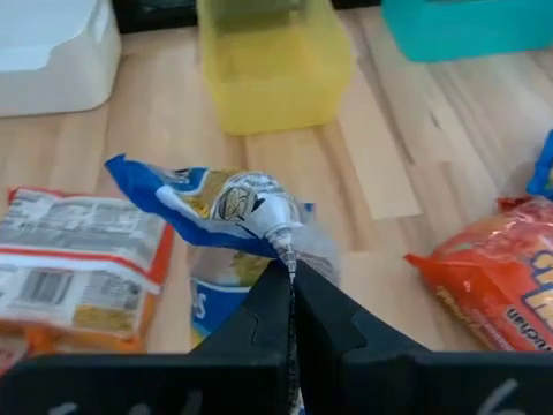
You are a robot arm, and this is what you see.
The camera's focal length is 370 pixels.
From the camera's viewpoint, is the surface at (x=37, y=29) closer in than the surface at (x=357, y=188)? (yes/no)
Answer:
no
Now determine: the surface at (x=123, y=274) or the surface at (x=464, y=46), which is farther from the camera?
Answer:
the surface at (x=464, y=46)
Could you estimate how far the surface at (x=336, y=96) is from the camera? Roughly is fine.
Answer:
33 centimeters
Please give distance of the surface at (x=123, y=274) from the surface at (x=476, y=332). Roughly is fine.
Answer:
23 centimeters
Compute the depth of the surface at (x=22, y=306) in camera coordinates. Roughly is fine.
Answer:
23 centimeters
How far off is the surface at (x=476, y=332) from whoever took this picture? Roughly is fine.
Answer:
24 centimeters
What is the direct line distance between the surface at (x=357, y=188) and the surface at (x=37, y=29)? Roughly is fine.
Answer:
41 centimeters
